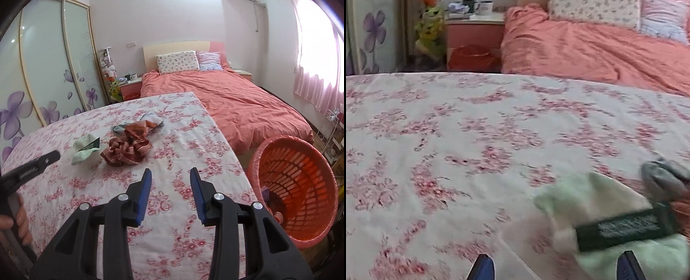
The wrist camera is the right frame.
which farther the floral-cloth table near (360, 184) vs the dark green label near (611, 231): the floral-cloth table
d(the floral-cloth table near (360, 184), the dark green label near (611, 231)): 21 cm
pixel (603, 119) distance to camera: 36 cm
estimated depth of pixel (467, 21): 192 cm
deeper of pixel (607, 5) and pixel (600, 44): pixel (607, 5)
